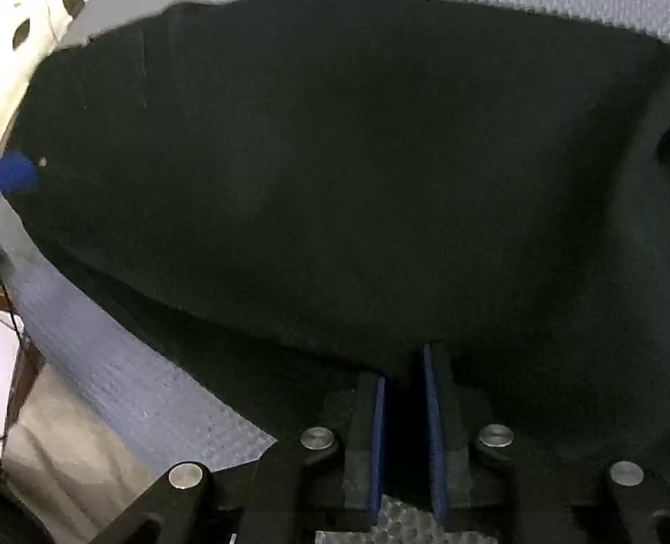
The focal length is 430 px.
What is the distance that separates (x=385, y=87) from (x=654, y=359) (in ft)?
0.472

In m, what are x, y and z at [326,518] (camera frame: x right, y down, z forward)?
(-0.003, 0.045, 0.070)

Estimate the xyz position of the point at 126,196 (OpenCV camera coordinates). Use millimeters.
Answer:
(-118, -40, 218)

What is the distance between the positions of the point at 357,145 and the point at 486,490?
0.437ft

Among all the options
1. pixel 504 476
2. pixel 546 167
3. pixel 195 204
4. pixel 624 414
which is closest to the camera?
pixel 504 476

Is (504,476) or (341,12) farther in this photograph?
(341,12)

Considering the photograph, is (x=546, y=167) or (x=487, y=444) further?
(x=546, y=167)

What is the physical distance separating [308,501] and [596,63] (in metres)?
0.173

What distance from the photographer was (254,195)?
17.7 cm

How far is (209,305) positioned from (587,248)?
0.480 feet

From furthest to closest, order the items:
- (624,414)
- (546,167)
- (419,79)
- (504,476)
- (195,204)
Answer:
1. (195,204)
2. (419,79)
3. (546,167)
4. (624,414)
5. (504,476)

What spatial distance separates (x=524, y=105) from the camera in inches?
5.43

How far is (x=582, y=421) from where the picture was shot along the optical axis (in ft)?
0.354

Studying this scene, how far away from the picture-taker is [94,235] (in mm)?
224

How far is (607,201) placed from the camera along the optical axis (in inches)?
4.51

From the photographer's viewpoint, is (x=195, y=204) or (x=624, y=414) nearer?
(x=624, y=414)

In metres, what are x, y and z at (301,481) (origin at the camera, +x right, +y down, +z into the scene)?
(-0.007, 0.038, 0.072)

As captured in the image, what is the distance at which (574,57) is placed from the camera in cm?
13.5

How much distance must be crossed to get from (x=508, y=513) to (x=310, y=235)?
0.395 feet

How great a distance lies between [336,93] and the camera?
6.90 inches

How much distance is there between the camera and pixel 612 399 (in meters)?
0.105

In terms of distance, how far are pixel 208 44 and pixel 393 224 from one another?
174 mm

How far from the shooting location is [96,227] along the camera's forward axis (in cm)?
22.4
